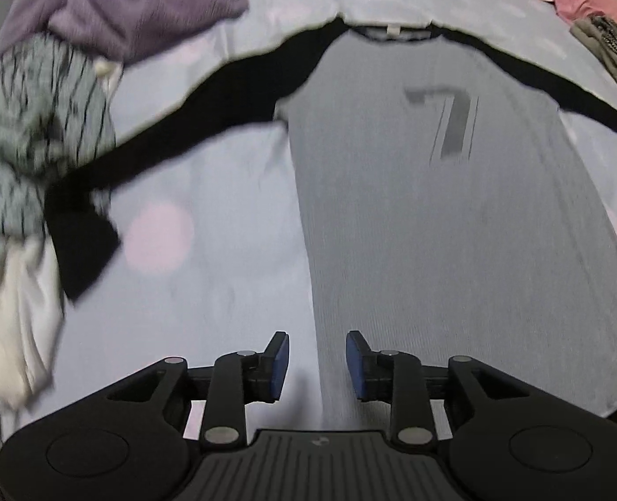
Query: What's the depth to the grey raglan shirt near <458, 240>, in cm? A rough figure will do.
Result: It's about 26 centimeters away.
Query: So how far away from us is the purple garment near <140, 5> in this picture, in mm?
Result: I'd estimate 333 millimeters.
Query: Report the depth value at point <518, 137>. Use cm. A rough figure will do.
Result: 31 centimeters, roughly.
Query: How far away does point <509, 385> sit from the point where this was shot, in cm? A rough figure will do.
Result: Roughly 7 centimeters.
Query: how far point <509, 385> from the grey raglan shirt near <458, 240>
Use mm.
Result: 206 millimeters or so.
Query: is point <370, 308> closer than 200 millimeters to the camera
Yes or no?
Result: No.
